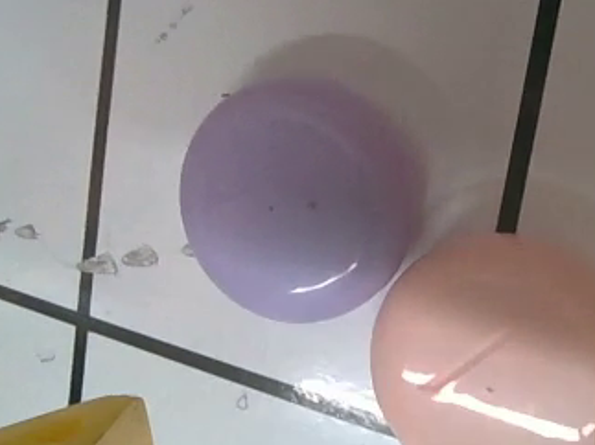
If you cut the photo in half but wanted to keep the pale pink round case near (501,337), which half would you keep, left or right? Answer: Right.
If you cut the photo in half but wanted to keep the pale pink round case near (501,337), which half would you keep, right or left? Answer: Right.
